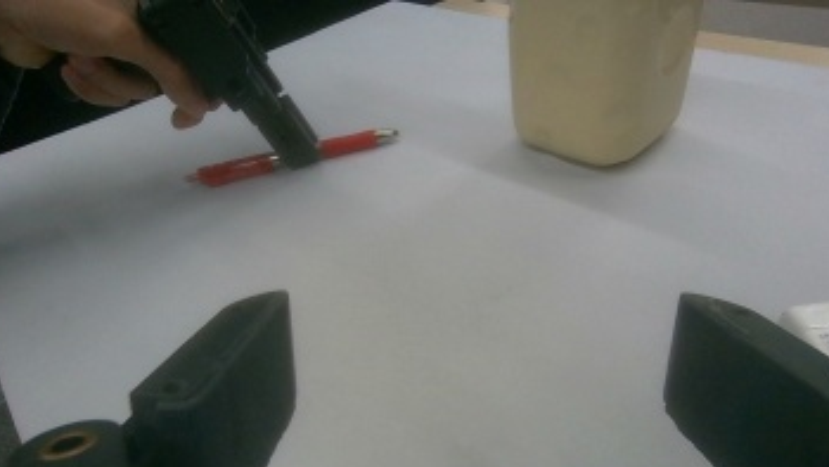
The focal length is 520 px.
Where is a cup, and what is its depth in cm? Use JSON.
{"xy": [602, 53], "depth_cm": 25.3}
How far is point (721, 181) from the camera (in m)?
0.28
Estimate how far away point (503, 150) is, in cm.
33.3
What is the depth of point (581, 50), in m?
0.26
